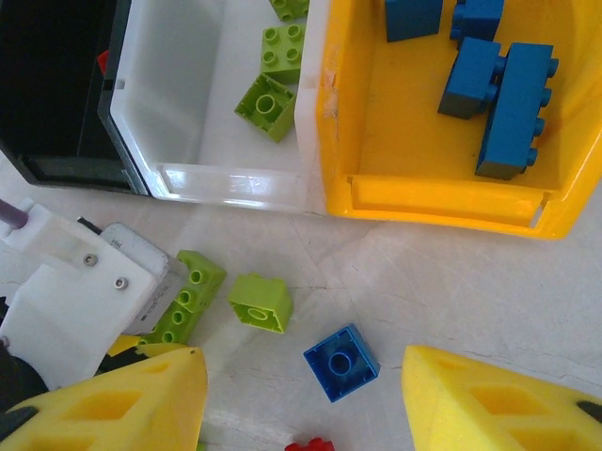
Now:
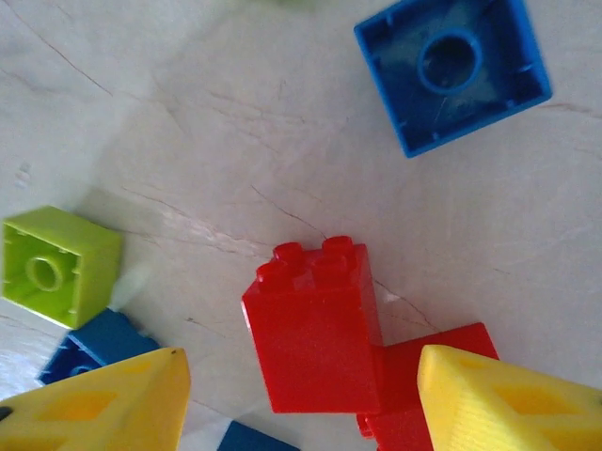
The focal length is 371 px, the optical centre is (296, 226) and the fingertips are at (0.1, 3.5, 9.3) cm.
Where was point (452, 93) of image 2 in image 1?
[343, 375]
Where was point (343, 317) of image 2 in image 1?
out of view
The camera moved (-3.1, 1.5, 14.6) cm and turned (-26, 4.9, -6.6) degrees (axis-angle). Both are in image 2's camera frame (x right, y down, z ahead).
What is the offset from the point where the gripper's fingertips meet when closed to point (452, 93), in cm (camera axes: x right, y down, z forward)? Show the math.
Same point in image 1: (343, 375)
Lens distortion: small
Corrected for the turn = (343, 375) rotated by (26, -4.9, 6.6) degrees = (302, 201)
Disparity in x = 302 - 452 = -150 px
Pixels from centre = 302 - 296 = 6 px
Depth = (focal length * move right - pixels from centre * move ahead) / disparity = (371 * (-3.1) - 6 * 14.6) / (-150) = (-1150.1 - 87.6) / (-150) = -1237.7 / (-150) = 8.3 cm
Right of the camera = (x - centre x) * depth / focal length = (452 - 296) * 8.3 / 371 = 3.5 cm
Down from the camera = (y - centre y) * depth / focal length = (93 - 226) * 8.3 / 371 = -3.0 cm
Offset = (right, down, depth) - fingertips = (3.5, -3.0, 8.3) - (0.1, 3.5, 9.3) = (3.4, -6.5, -1.0) cm
Between the fingers? no
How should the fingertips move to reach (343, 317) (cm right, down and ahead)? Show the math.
Same point in image 1: out of view, so can't triangulate
Depth ~ 9.4 cm
Right of the camera = (x - centre x) * depth / focal length = (343 - 296) * 9.4 / 371 = 1.2 cm
Down from the camera = (y - centre y) * depth / focal length = (317 - 226) * 9.4 / 371 = 2.3 cm
Offset = (right, down, depth) - fingertips = (1.2, 2.3, 9.4) - (0.1, 3.5, 9.3) = (1.1, -1.2, 0.1) cm
Between the fingers? maybe
